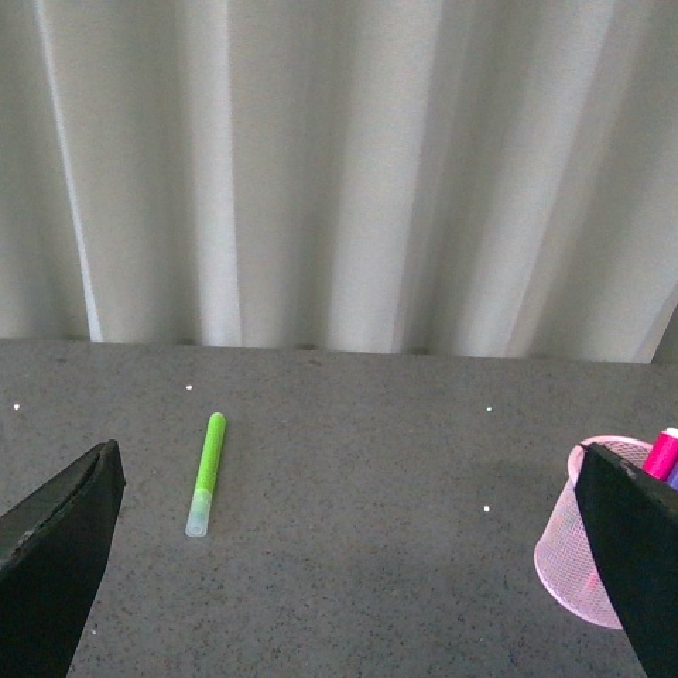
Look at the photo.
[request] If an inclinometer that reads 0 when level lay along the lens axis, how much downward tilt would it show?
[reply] About 31°.
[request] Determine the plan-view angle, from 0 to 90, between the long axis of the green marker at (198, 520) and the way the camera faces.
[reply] About 5°.
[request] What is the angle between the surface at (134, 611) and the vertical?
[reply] About 90°.
